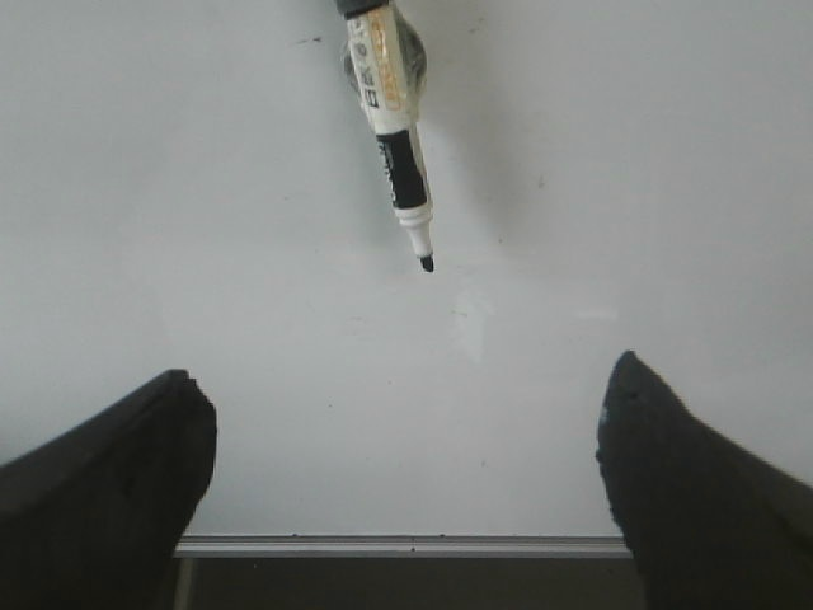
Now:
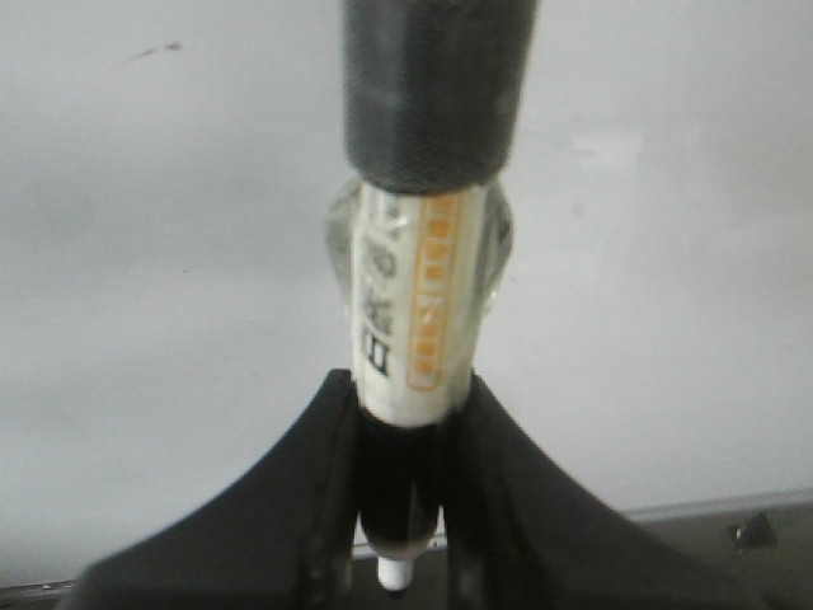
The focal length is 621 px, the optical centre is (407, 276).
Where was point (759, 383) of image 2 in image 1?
[681, 359]
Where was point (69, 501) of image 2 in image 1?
hidden
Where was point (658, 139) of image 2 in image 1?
[587, 129]
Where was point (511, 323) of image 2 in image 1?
[496, 270]
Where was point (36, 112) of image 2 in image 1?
[236, 71]
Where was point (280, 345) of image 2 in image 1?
[335, 269]
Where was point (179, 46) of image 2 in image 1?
[320, 39]
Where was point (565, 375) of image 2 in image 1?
[534, 329]
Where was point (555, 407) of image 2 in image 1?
[527, 363]
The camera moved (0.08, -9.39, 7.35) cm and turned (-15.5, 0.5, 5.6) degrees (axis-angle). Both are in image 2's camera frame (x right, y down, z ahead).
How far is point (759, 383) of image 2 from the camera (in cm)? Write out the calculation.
In image 1: (681, 359)
Lens distortion: small
Without the rotation = (681, 359) rotated by (15.5, -0.5, -5.6) degrees = (675, 163)
Parallax in y = 163 - 383 = -220 px
Pixels from centre = 163 - 276 = -113 px
Depth = (focal length * move down - pixels from centre * move ahead) / parallax = (621 * (-9.39) - (-113) * 7.35) / (-220) = (-5831.19 - (-830.55)) / (-220) = -5000.64 / (-220) = 22.7 cm
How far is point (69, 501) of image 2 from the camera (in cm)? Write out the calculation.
In image 1: hidden, so can't triangulate
Depth by eye ~ 25.2 cm
